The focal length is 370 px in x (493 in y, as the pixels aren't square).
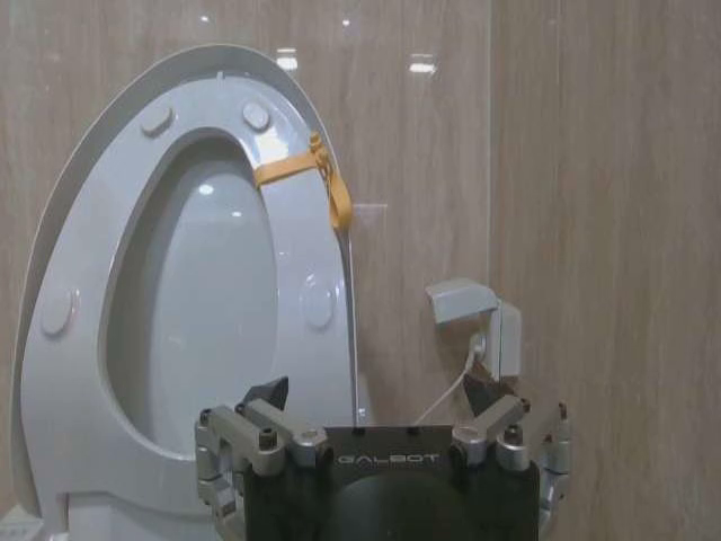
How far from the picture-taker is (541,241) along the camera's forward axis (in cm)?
56.7

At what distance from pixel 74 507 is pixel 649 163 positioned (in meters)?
0.70

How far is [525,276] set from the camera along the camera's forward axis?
617mm

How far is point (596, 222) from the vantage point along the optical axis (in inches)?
17.41

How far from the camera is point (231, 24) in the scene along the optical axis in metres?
0.73

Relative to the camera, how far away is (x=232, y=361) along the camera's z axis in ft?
1.55

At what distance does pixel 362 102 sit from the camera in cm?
72.5

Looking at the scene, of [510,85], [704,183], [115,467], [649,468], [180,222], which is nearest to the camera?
[704,183]

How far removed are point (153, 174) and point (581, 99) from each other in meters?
0.56

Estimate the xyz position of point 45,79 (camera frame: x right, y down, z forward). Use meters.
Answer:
(-0.645, -0.295, 0.733)

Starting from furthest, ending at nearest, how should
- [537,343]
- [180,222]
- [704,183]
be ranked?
[537,343] > [180,222] > [704,183]

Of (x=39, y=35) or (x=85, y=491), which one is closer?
(x=85, y=491)

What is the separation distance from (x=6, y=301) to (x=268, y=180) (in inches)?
25.77

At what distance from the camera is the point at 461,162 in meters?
0.72

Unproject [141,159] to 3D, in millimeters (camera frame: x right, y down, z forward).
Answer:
(-285, -110, 464)

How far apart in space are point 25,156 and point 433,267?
0.83 m

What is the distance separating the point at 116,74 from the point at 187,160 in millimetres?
408

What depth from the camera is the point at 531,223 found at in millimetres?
599

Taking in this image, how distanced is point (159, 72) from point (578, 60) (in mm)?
579

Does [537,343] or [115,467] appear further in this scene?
[537,343]

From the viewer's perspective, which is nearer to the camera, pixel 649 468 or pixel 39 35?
pixel 649 468

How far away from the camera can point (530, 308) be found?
0.60 metres

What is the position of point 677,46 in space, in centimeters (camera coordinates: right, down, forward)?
(29.4, -16.0, 34.0)
